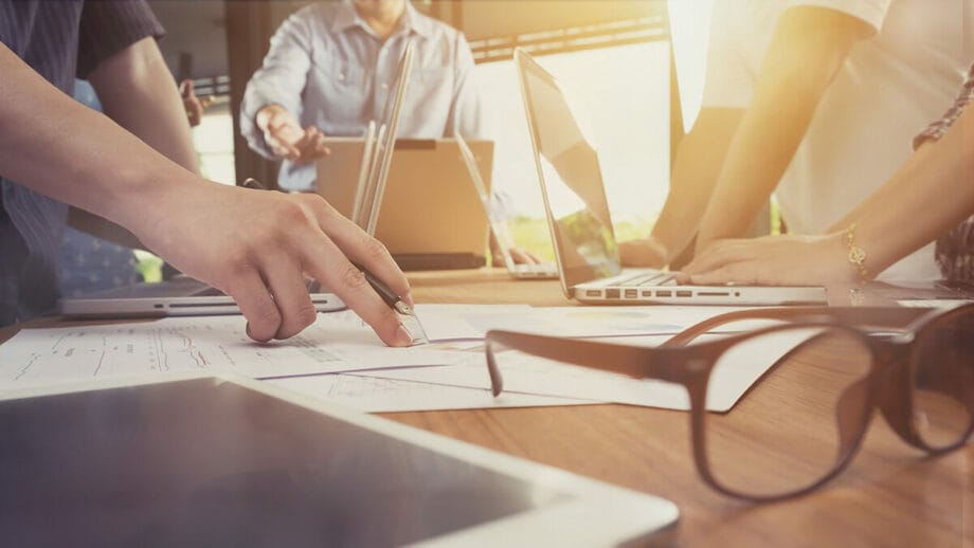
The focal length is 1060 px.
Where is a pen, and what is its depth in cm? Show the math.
Pixel: (370, 275)
Endpoints: (247, 178), (414, 315)
Span in the image = √((414 - 247)² + (315 - 178)²) = 216 px
Real span ≈ 13.3 cm
Depth = focal length × real span / span in the image = 1060 × 13.3 / 216 = 65.3 cm
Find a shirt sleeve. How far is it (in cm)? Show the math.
Pixel: (278, 77)
Endpoints: (250, 147), (308, 10)
Span in the image = √((308 - 250)² + (147 - 10)²) = 149 px
Real span ≈ 29.4 cm
Depth = focal length × real span / span in the image = 1060 × 29.4 / 149 = 209.2 cm
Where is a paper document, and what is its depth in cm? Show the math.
Pixel: (614, 385)
Endpoints: (363, 372), (817, 331)
Span in the image = √((817 - 363)² + (372 - 331)²) = 456 px
Real span ≈ 22.7 cm
Depth = focal length × real span / span in the image = 1060 × 22.7 / 456 = 52.8 cm
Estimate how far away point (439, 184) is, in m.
1.308
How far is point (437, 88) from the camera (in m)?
2.112
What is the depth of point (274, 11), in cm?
294.4
